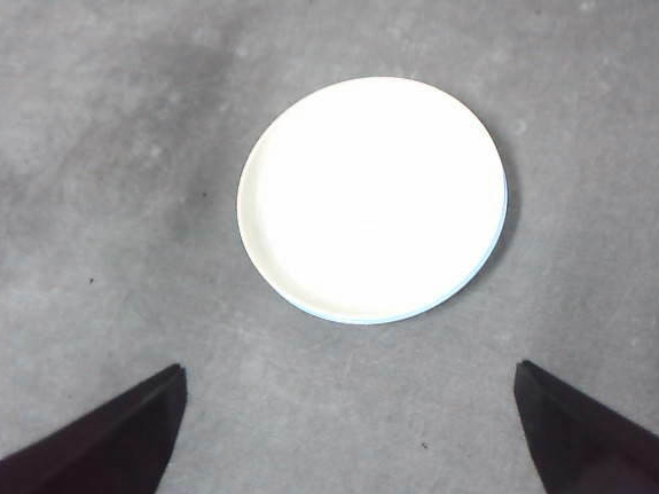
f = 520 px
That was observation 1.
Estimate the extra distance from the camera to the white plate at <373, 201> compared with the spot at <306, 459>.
0.072 m
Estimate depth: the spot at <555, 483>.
0.101 m
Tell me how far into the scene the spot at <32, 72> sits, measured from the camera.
0.614 m
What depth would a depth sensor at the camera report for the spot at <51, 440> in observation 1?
0.088 m
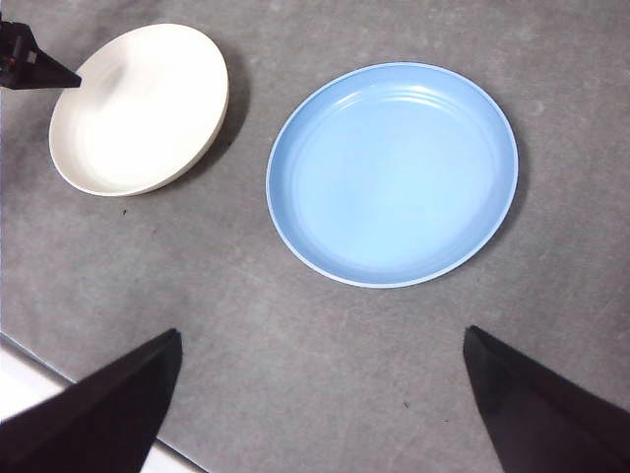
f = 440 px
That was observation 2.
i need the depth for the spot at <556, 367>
0.300 m
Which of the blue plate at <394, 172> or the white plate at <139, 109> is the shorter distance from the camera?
the blue plate
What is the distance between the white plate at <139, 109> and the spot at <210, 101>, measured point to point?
0.086 m
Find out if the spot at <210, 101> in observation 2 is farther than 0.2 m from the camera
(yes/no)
yes
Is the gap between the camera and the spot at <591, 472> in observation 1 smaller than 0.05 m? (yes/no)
no
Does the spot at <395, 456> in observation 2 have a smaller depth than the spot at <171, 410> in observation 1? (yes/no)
no
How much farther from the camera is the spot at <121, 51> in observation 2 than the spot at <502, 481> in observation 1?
0.183 m
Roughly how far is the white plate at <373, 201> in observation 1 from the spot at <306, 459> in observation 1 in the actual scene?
0.200 m
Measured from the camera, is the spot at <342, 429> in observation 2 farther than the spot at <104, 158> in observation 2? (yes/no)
no
